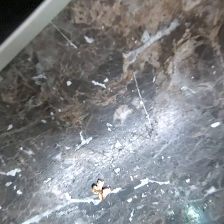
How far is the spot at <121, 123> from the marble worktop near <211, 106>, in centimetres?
Roughly 7.3 centimetres.
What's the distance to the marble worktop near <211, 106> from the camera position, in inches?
Roughly 6.2 inches.
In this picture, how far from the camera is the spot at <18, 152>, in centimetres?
Roughly 13.6 centimetres.
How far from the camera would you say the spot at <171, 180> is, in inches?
Roughly 6.6 inches.
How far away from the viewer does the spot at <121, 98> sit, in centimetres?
Roughly 14.2 centimetres.
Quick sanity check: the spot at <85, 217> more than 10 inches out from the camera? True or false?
False.
